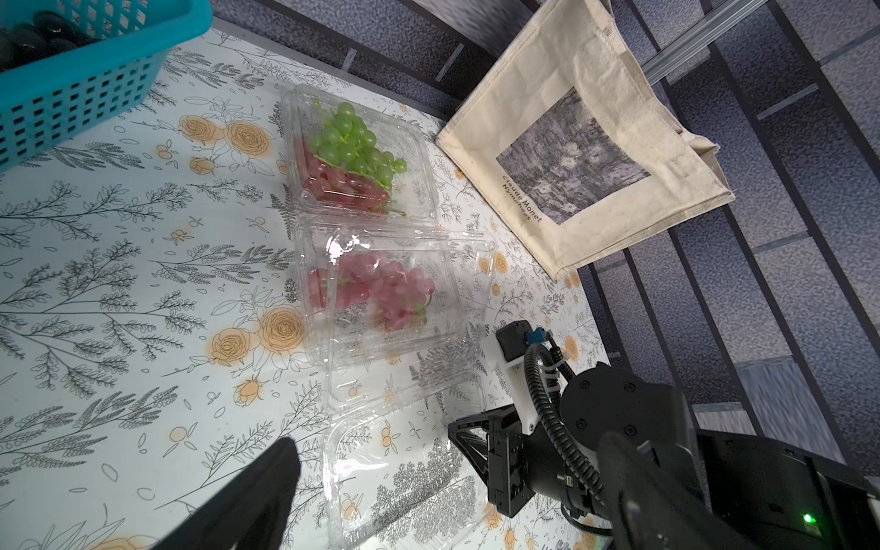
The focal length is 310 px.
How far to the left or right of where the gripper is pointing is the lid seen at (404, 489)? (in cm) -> 4.0 cm left.
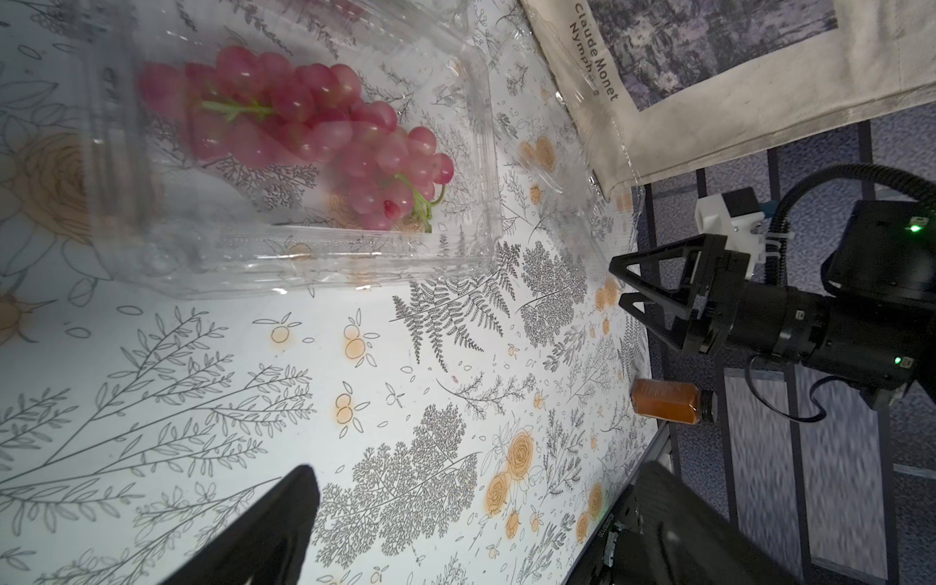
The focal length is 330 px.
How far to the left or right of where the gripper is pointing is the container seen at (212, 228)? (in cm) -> 12.4 cm left.
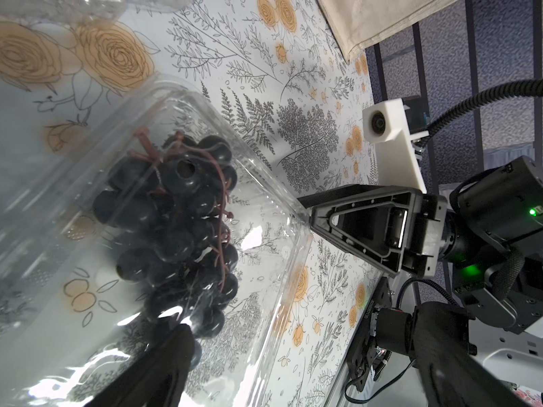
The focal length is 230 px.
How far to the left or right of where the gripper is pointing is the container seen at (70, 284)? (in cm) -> 12.0 cm left.
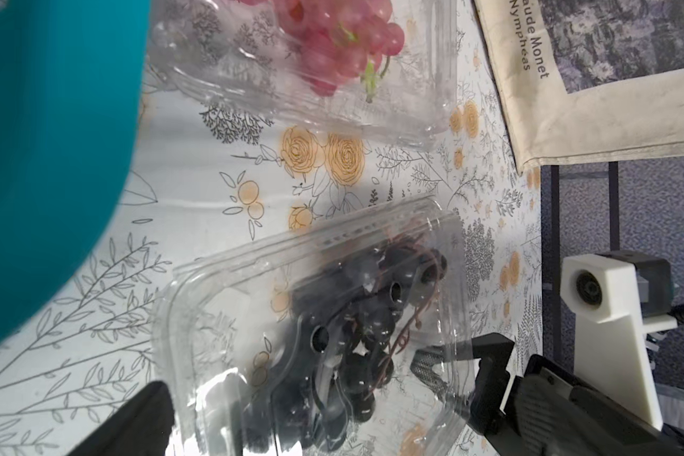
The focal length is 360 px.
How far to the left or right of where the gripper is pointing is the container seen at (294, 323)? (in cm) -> 2.6 cm left.
